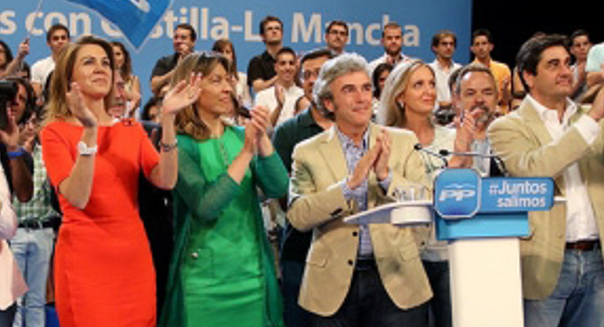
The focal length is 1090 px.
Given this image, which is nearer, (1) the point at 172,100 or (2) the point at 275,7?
(1) the point at 172,100

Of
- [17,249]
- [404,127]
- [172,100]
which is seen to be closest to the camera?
[172,100]

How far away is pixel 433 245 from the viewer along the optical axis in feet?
15.1

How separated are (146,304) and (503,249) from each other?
5.18 ft

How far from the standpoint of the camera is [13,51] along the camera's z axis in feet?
28.8

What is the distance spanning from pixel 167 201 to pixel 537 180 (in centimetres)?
207

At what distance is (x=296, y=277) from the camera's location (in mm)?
4744

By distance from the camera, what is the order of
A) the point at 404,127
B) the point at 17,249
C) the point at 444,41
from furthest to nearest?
1. the point at 444,41
2. the point at 17,249
3. the point at 404,127

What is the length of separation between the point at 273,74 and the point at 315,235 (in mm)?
4845

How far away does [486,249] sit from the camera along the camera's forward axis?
2630 millimetres

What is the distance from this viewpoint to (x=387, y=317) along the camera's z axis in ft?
13.1

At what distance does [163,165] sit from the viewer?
3780 mm

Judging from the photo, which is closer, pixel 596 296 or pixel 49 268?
pixel 596 296

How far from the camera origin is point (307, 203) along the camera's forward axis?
3925 mm

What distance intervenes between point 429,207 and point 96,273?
1452 mm

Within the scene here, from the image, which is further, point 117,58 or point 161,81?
point 161,81

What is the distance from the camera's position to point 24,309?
20.7ft

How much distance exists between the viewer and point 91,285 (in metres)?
3.71

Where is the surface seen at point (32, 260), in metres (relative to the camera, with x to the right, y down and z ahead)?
(-1.55, 0.56, 6.15)

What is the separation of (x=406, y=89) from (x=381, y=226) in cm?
72

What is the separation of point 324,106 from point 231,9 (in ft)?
19.0

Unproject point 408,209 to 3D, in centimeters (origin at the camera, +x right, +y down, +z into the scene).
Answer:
(26, 12, 273)

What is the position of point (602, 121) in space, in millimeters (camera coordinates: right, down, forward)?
(1175, -164, 4406)
